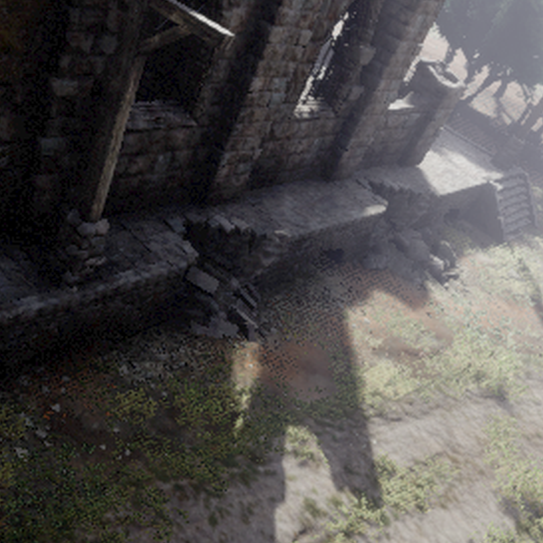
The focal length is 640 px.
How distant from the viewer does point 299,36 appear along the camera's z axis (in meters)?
13.2

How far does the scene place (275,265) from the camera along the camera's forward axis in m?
15.0

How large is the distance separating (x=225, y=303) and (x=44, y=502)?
20.9 ft

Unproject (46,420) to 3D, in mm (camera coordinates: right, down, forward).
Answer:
(-3509, 2329, 9382)

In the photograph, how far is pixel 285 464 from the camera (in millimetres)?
10811

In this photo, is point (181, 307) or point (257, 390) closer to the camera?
point (257, 390)

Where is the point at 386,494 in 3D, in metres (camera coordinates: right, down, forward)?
(1.97, 3.96, 11.39)

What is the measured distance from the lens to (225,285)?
1397 cm

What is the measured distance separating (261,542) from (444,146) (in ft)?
66.9

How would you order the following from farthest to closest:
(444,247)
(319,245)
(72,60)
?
(444,247) → (319,245) → (72,60)

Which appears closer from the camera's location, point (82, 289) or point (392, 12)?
point (82, 289)

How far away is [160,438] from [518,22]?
99.3 feet

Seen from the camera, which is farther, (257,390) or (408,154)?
(408,154)

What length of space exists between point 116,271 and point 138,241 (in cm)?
123

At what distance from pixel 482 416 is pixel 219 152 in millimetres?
8279

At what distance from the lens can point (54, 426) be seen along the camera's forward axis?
368 inches

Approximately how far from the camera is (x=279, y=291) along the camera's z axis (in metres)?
15.7

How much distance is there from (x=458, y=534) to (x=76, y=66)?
993 cm

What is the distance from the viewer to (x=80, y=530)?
810 cm

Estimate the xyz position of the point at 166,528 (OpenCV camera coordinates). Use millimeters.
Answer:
(-1498, 3612, 8602)

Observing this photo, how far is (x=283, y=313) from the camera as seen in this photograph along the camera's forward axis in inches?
589

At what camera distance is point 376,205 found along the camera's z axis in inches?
721

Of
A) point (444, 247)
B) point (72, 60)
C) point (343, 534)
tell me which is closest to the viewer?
point (72, 60)
